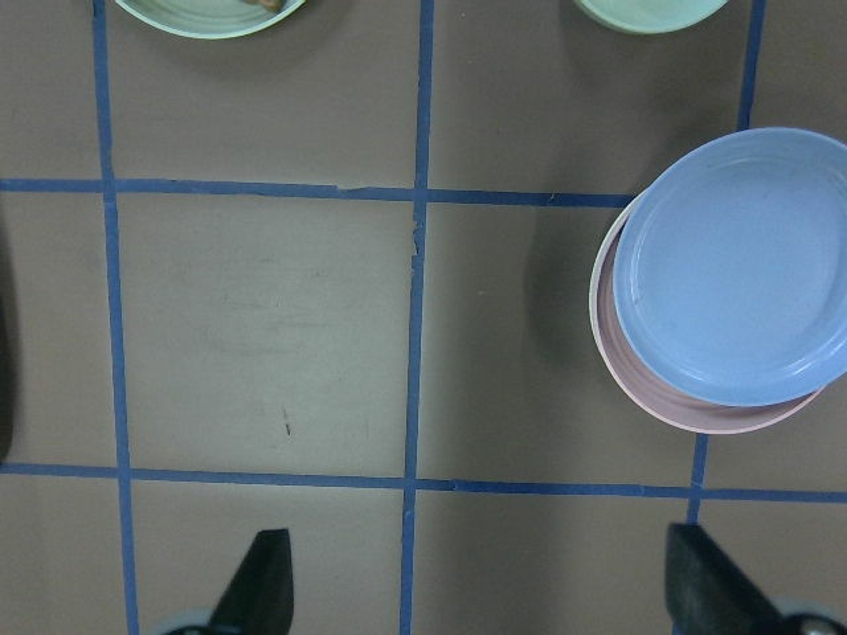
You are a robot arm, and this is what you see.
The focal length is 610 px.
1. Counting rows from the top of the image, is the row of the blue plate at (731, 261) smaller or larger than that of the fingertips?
smaller
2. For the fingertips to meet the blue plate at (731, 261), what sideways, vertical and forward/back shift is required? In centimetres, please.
22.0 to the right, then 6.9 up, then 31.5 forward
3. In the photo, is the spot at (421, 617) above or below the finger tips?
below
